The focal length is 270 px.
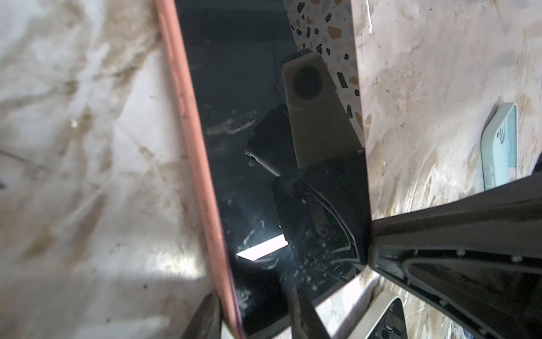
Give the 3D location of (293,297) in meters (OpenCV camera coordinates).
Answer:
(0.007, 0.039, 0.092)

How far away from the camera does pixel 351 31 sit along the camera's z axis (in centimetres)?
11.2

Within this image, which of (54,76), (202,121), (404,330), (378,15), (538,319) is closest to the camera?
(54,76)

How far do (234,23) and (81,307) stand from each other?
0.092 m

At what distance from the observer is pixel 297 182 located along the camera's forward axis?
111 millimetres

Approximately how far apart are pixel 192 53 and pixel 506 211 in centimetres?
12.7

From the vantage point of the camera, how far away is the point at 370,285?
17.0 cm

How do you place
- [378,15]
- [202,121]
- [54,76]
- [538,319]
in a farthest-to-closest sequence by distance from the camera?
[378,15]
[538,319]
[202,121]
[54,76]

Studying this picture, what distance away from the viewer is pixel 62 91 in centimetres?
6.2

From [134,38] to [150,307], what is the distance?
0.244ft

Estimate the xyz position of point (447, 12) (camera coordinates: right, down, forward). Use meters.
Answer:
(0.125, -0.105, 0.197)

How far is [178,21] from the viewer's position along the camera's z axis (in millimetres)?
75

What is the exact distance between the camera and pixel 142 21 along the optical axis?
0.234 ft

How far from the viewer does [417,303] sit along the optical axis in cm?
21.9

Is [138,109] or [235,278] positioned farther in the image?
[235,278]

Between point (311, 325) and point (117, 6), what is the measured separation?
0.315ft

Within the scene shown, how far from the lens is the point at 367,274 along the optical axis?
0.166m

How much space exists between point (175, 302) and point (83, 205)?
0.041 metres

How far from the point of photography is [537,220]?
10.2 centimetres

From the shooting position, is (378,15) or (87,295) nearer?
(87,295)

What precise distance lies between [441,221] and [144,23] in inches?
5.04

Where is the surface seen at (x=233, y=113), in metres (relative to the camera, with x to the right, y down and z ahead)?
(-0.014, -0.018, 0.093)

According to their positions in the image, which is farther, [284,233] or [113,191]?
[284,233]
